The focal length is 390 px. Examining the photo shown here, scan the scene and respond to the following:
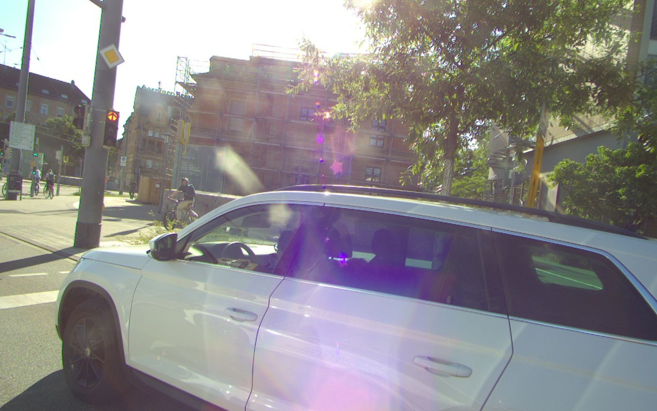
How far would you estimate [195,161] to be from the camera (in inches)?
966

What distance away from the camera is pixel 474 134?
5.04 m

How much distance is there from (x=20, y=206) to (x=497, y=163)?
30.2 m

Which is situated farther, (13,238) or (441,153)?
(13,238)

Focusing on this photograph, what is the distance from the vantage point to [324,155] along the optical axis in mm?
32655

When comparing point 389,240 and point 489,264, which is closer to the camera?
point 489,264

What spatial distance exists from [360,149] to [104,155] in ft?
84.3

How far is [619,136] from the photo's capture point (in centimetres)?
405

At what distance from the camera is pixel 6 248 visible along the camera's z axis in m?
8.07

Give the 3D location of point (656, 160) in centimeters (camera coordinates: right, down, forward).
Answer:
(1460, -191, 1740)

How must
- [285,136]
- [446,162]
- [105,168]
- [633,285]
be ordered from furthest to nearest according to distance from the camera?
[285,136] > [105,168] > [446,162] > [633,285]

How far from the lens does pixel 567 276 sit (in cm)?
154

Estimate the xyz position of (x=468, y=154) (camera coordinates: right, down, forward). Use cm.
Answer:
(193, -68, 539)

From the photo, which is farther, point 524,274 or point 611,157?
point 611,157

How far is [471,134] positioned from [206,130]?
31087 millimetres

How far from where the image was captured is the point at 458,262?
1.71 m

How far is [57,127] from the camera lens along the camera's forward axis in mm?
71132

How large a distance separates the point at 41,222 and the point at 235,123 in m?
22.4

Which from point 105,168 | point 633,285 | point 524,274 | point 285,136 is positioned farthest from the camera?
point 285,136

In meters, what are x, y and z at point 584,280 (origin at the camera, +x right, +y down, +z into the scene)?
(1.02, 0.29, 1.54)

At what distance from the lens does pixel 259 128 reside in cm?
3356

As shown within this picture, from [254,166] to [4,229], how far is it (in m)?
21.6

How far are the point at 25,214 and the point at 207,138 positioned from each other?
19.0 metres
